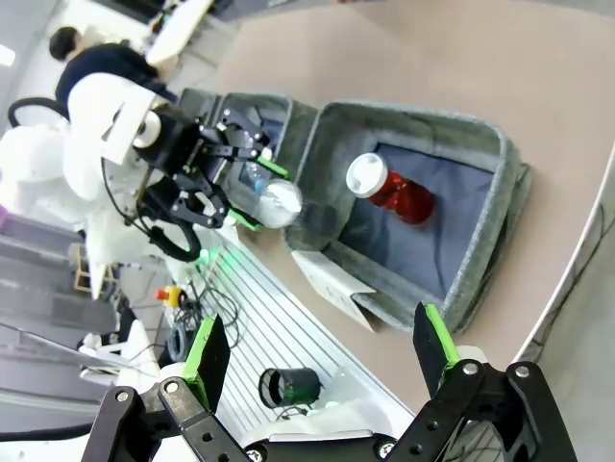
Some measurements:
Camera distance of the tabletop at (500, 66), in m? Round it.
0.40 m
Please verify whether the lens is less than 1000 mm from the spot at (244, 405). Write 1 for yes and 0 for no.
1
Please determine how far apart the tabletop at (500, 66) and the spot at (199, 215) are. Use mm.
448 mm
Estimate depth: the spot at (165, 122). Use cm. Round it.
35 cm
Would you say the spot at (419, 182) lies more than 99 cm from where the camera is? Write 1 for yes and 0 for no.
0
